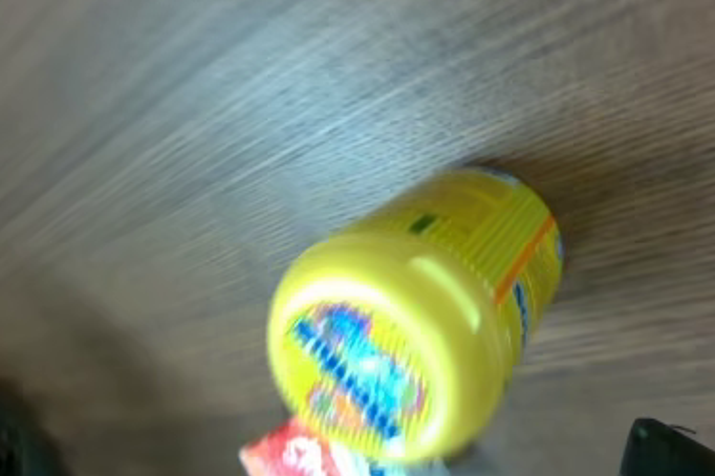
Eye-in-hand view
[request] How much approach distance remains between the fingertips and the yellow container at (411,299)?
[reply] ~3.7 cm
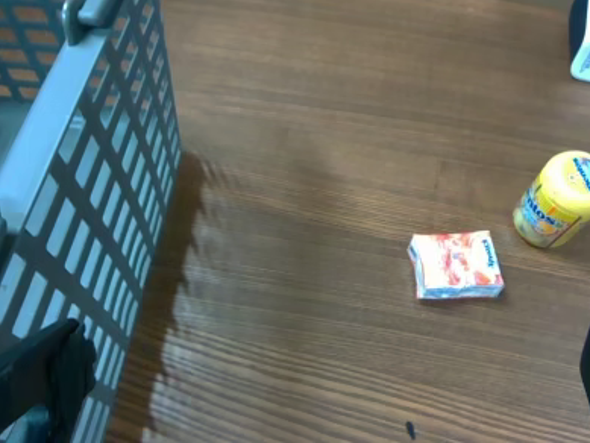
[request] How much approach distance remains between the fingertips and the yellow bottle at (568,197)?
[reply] ~27.7 cm
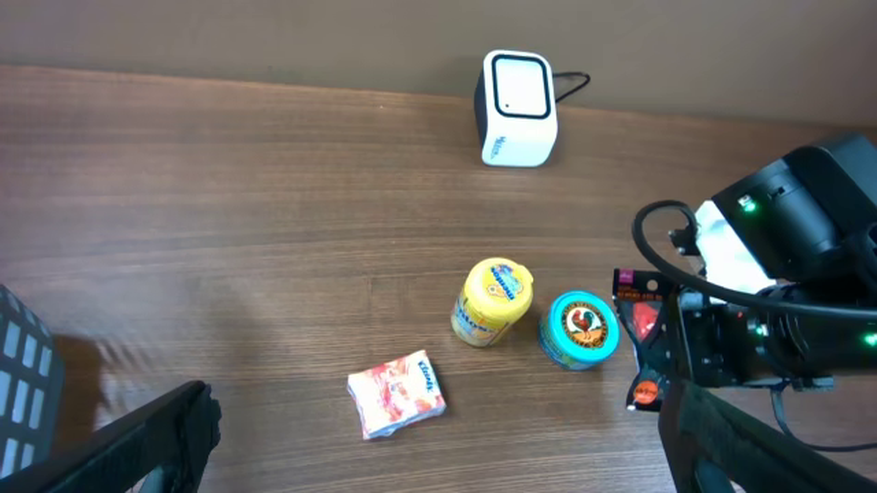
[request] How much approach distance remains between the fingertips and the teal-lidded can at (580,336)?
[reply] ~27.2 cm
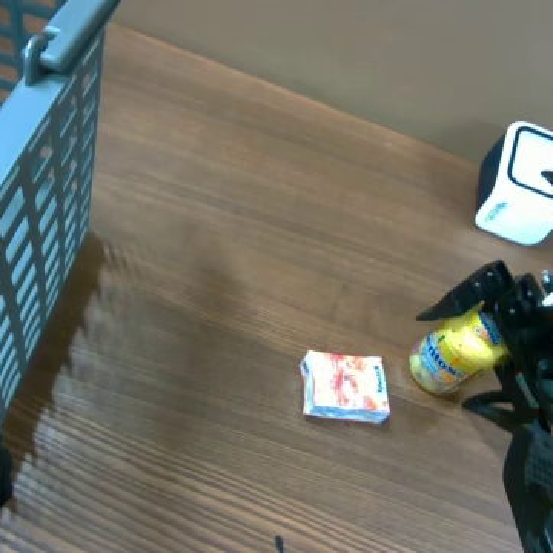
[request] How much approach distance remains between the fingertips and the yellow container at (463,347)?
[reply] ~27.8 cm
